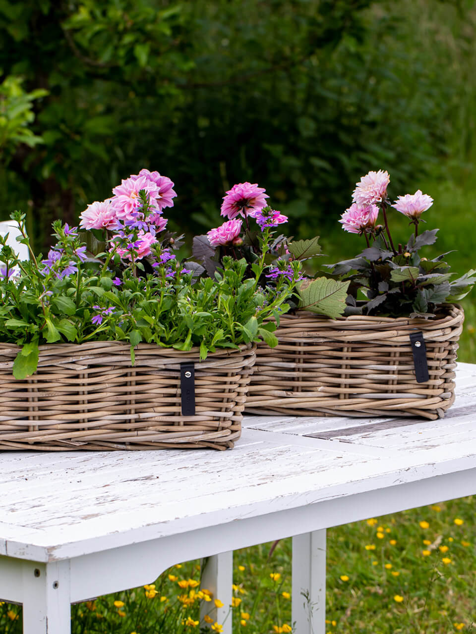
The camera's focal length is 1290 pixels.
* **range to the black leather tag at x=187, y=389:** 7 ft
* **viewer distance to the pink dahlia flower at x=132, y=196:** 7 ft
